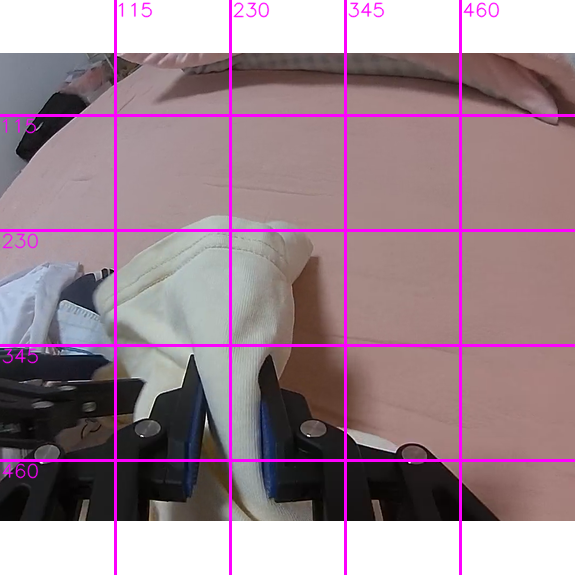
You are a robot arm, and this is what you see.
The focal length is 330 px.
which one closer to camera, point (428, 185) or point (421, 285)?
Closer: point (421, 285)

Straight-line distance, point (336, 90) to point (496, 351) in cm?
About 45.1 cm.

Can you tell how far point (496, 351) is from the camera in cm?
Looks like 20.8 cm.

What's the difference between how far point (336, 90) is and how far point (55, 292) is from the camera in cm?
Looks like 20.1 cm.

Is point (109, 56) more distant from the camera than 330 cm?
no

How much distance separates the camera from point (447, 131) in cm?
Its depth is about 35.4 cm.

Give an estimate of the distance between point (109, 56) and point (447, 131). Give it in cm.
roughly 248.7 cm

